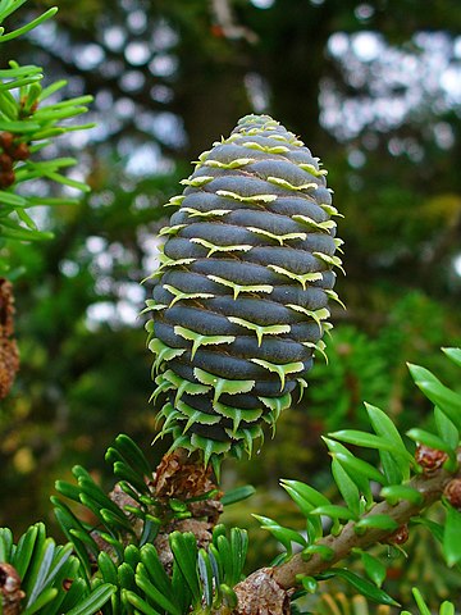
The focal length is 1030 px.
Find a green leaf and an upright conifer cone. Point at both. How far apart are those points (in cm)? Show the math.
Green leaf: pixel (360, 586), depth ≈ 17.2 cm
Upright conifer cone: pixel (242, 287), depth ≈ 17.9 cm
Difference across the image ≈ 5.4 cm
Depth difference = 17.9 − 17.2 = 0.7 cm
Straight-line distance = √(difference across the image² + depth difference²) = √(5.4² + 0.7²) = 5.4 cm
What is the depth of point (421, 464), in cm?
16.2
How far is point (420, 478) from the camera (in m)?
0.16
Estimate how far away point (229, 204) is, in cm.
18.5
